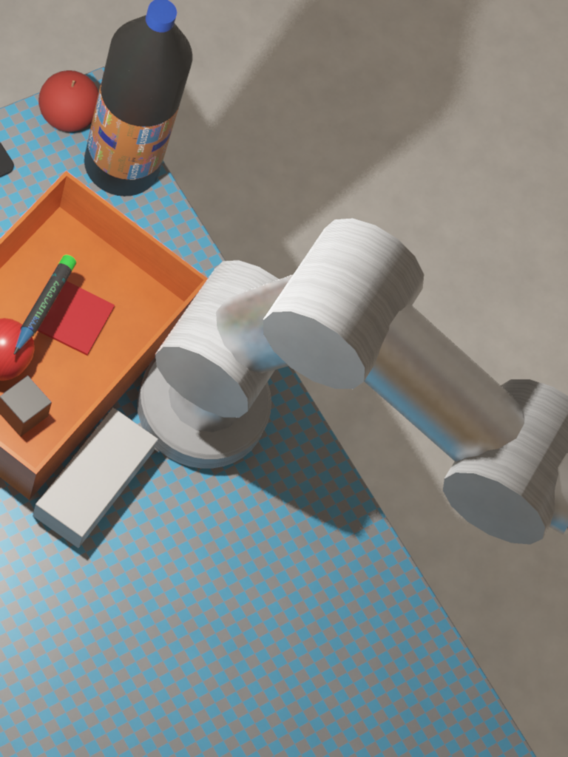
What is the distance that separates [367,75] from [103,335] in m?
1.084

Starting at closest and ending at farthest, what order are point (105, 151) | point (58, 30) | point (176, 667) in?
point (176, 667), point (105, 151), point (58, 30)

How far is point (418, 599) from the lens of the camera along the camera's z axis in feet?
7.524

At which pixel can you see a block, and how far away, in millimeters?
(24,406), 2247 millimeters

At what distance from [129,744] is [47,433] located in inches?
13.70

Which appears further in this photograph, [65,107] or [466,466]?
[65,107]

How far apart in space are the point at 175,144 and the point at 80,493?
3.453 ft

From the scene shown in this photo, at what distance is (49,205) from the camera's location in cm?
235.2

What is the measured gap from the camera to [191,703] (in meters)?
2.196

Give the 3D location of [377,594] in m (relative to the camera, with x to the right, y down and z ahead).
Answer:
(0.101, 0.233, 2.286)

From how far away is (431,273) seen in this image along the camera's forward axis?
10.385 feet

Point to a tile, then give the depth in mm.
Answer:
(76, 318), 2340 mm

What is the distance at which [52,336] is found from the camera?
2325 millimetres

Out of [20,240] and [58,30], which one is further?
[58,30]

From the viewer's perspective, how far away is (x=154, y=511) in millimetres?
2274

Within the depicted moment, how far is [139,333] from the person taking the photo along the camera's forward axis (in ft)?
7.719

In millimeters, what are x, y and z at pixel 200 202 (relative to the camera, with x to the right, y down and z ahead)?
(-123, -260, 3136)

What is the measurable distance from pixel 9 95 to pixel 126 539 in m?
1.094

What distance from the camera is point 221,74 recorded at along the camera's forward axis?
10.613 ft
